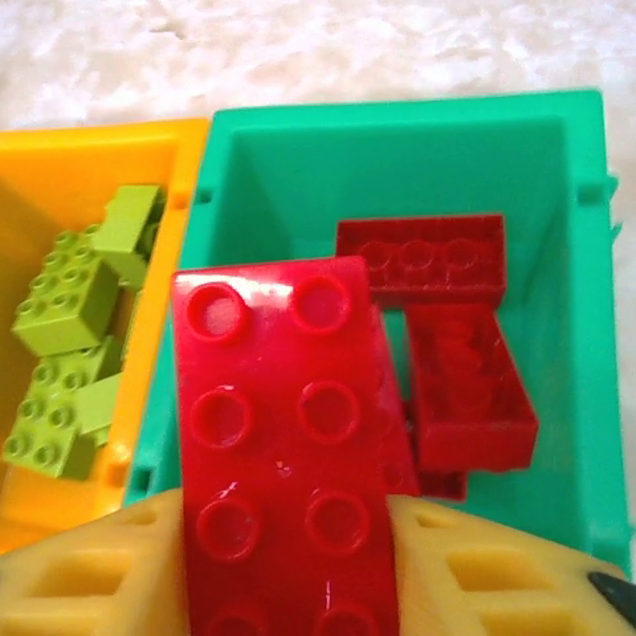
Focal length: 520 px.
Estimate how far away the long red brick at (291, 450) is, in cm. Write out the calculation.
Actual span ~ 3.0 cm
Edges: (182, 457), (376, 446)
Span in pixels = sqrt((376 - 182)**2 + (457 - 446)**2) = 194 px
Distance from the camera = focal length * actual span / span in pixels = 520 * 3.0 / 194 = 8.0 cm
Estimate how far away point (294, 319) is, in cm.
8.0
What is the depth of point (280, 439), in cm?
7.9
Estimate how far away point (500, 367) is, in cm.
16.6
